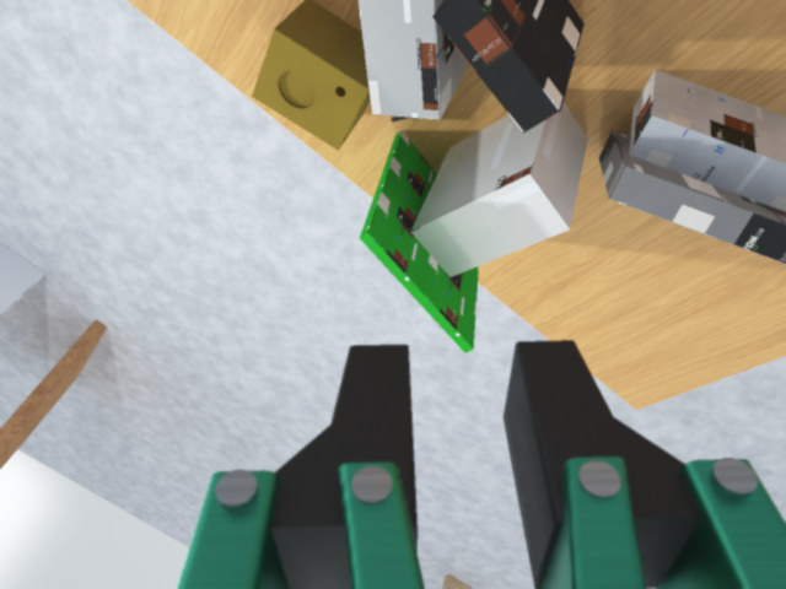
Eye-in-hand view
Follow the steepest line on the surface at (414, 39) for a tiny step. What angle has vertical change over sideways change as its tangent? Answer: about 0 deg
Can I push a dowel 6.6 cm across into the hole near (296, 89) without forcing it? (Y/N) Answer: N
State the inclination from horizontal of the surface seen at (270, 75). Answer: about 0 deg
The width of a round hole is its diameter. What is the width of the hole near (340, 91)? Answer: about 0.8 cm
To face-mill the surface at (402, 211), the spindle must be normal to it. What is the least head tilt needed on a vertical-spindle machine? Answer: about 77 deg
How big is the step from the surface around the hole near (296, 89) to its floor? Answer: about 0.4 cm
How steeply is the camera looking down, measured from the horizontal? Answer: about 41 deg
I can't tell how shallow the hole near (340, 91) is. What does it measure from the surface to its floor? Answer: about 0.7 cm
